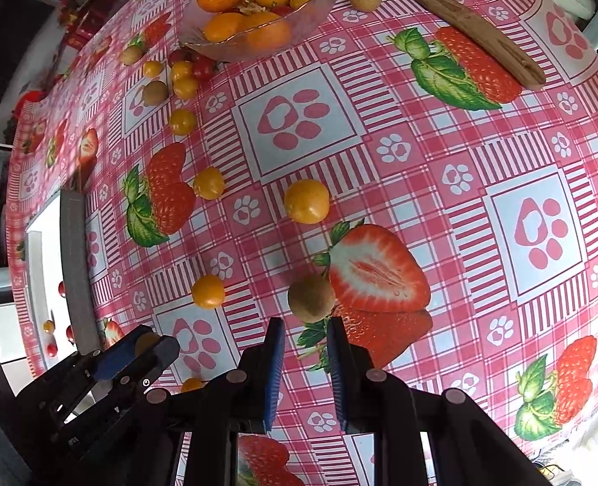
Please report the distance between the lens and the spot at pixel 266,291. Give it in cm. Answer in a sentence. The distance from the camera to the spot at pixel 266,291 comes out to 16.2 cm.
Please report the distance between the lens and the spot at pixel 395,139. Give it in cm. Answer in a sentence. The distance from the camera to the spot at pixel 395,139 comes out to 14.0 cm.
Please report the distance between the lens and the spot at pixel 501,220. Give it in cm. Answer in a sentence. The distance from the camera to the spot at pixel 501,220 comes out to 12.1 cm.
